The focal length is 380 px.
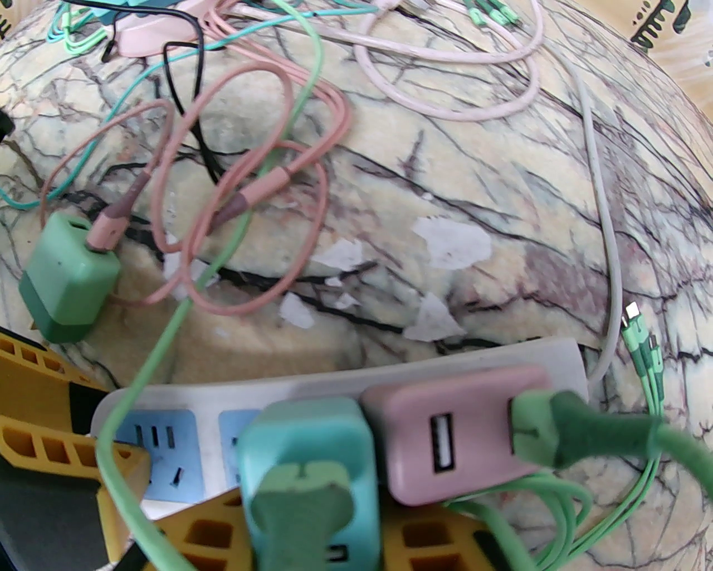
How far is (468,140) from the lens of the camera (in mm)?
169

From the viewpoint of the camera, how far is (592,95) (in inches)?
7.12

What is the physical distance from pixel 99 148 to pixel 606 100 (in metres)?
0.34

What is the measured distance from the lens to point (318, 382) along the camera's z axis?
114mm

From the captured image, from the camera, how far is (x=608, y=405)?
0.13 meters

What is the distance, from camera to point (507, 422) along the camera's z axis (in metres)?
0.07

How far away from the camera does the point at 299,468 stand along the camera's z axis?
0.06 m

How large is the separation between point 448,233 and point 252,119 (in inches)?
4.38

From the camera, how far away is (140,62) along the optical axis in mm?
193

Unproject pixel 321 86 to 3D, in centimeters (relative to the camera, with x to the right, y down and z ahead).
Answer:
(0.0, -10.5, 17.4)

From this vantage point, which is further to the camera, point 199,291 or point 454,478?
point 199,291

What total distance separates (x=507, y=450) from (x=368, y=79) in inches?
7.38

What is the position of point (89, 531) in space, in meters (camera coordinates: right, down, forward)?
(-0.061, 0.064, 0.067)

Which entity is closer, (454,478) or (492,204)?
(454,478)

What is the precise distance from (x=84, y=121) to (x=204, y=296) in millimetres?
153

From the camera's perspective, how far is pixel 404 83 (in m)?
0.18
